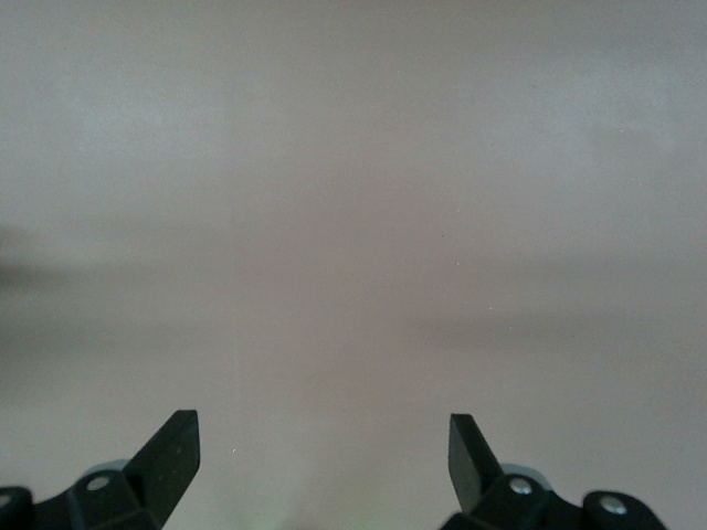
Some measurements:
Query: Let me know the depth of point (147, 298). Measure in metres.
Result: 0.586 metres
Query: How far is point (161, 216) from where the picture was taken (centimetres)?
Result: 56.2 centimetres
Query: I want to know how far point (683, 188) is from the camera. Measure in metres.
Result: 0.562 metres
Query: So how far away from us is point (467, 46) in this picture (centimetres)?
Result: 52.0 centimetres
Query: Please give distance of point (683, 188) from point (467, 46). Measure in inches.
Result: 13.5 inches
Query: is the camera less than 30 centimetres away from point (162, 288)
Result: no
